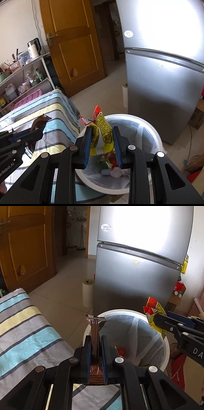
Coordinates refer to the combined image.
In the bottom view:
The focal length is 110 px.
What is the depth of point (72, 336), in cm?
81.4
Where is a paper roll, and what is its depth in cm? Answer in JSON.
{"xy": [88, 294], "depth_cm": 95.5}
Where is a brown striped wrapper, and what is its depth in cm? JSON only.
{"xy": [95, 328], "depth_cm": 11.9}
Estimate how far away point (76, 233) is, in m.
2.806
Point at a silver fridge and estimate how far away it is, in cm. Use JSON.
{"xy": [134, 274], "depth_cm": 54.3}
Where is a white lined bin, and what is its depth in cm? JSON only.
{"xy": [167, 346], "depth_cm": 25.3}
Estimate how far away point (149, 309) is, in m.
0.154
